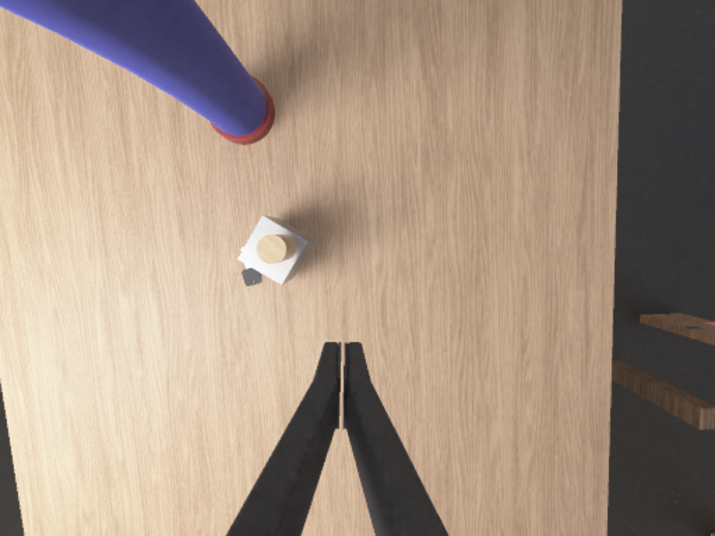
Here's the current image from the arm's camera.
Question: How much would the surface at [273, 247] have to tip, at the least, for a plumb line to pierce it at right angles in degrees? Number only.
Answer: 0

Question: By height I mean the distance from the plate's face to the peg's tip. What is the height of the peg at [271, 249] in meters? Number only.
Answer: 0.058

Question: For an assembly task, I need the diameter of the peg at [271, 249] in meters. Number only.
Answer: 0.032

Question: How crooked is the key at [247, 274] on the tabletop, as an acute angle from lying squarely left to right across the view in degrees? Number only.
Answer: 75

